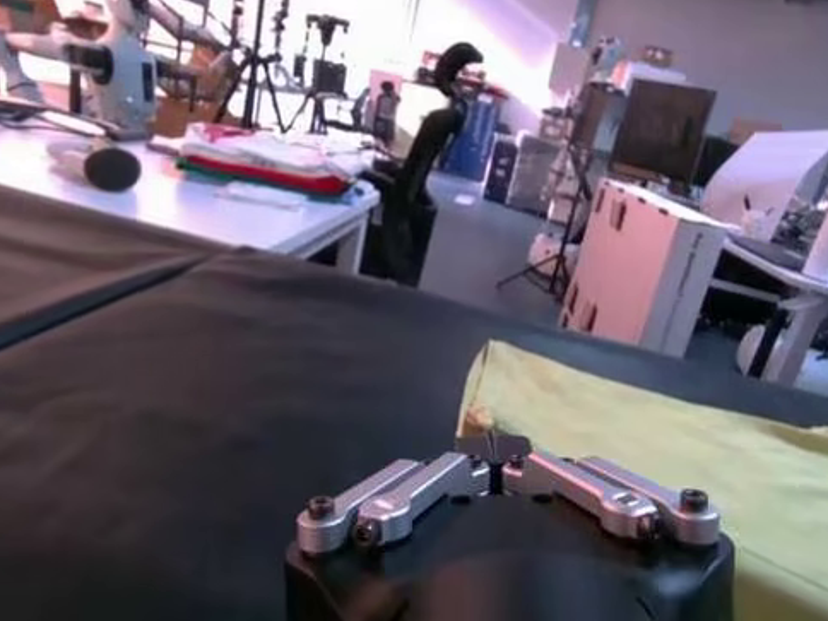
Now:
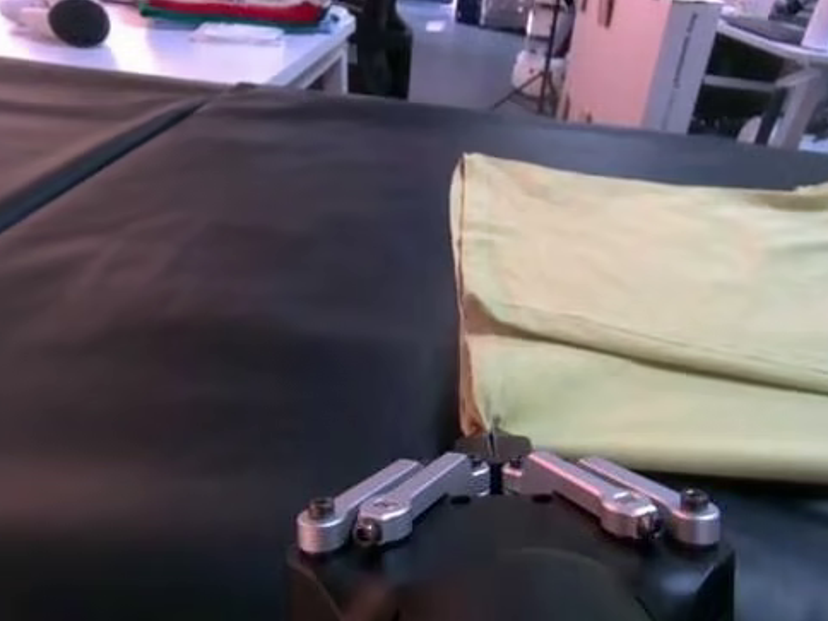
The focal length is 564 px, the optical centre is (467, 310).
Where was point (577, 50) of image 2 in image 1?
[589, 244]
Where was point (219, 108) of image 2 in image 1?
[212, 271]
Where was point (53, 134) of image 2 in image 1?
[32, 277]
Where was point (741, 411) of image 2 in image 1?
out of view
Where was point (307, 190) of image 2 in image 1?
[269, 378]
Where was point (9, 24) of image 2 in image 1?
[51, 162]
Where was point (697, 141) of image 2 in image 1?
[696, 367]
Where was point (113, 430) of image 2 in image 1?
out of view
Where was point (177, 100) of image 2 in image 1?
[175, 255]
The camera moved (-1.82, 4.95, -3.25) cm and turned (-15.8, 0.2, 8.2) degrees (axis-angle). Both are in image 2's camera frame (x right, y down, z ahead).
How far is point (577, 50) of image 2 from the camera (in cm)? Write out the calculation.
In image 1: (589, 244)
Lens distortion: small
Corrected for the turn = (589, 244) rotated by (15.8, -0.2, -8.2) degrees = (573, 59)
Disparity in y = 59 - 50 = 9 px, too small to triangulate
Depth: about 170.9 cm
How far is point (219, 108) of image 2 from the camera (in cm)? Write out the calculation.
In image 1: (212, 271)
Lens distortion: small
Corrected for the turn = (212, 271) rotated by (15.8, -0.2, -8.2) degrees = (182, 148)
Disparity in y = 148 - 108 = 40 px
Pixels from centre = 148 - 310 = -162 px
Depth = (focal length * move down - pixels from centre * move ahead) / disparity = (564 * 4.95 - (-162) * (-3.25)) / 40 = (2791.8 - 526.5) / 40 = 2265.3 / 40 = 56.6 cm
